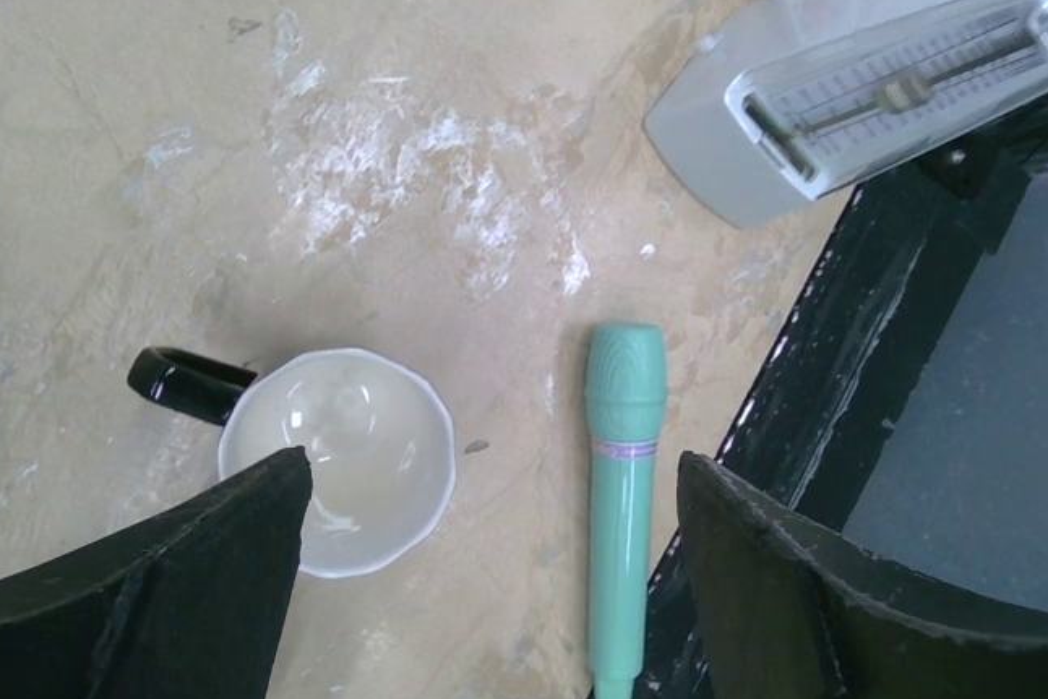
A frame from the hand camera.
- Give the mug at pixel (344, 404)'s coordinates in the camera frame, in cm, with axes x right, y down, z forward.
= (-7.0, 2.1, 26.3)
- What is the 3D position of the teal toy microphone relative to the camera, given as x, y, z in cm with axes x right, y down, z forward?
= (5.0, 0.9, 36.2)
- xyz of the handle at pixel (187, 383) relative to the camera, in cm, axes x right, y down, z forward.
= (-11.9, 1.2, 24.0)
